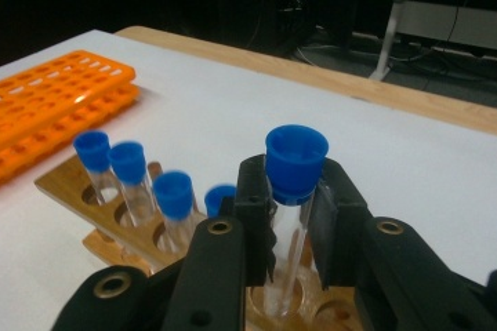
If a crop mistakenly cut the blue cap at column 171, row 185 out of the photo, which half was kept, left or right? -> Right.
Counting objects from the left edge of the photo, would the test tube at column 90, row 142 be counted before the blue cap at column 171, row 185? -> Yes.
